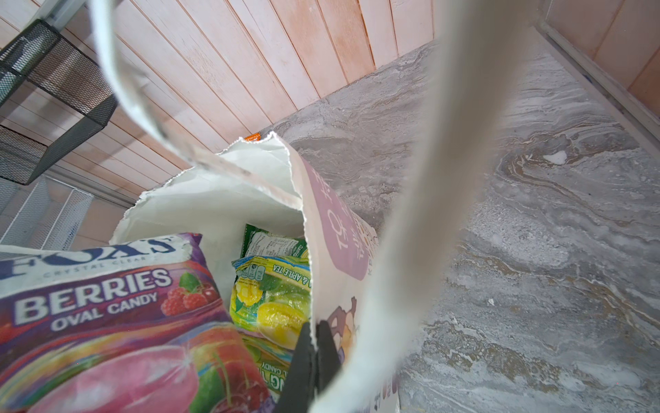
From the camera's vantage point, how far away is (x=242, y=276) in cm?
22.0

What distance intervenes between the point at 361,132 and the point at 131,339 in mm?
447

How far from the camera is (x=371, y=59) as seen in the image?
49.3 cm

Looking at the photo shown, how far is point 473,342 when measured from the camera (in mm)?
265

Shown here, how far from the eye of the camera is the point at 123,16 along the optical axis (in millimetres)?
420

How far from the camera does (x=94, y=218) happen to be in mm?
687

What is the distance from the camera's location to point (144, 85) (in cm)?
52.5

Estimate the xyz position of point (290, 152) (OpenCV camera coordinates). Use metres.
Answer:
(-0.014, -0.025, 0.123)

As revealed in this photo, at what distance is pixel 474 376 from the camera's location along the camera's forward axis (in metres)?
0.254

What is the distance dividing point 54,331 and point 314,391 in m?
0.106

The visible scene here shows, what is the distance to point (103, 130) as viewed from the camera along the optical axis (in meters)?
0.584

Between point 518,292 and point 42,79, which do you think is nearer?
point 518,292

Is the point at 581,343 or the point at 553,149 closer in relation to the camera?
the point at 581,343

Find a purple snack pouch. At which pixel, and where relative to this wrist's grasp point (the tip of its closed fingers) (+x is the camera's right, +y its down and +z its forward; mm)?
(107, 304), offset (-96, -8, 10)

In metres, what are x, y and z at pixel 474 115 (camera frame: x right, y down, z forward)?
(0.256, -0.132, 0.372)

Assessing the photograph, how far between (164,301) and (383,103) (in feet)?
1.557

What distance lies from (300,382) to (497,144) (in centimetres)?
40.3

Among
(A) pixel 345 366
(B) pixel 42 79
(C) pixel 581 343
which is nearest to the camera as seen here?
(A) pixel 345 366
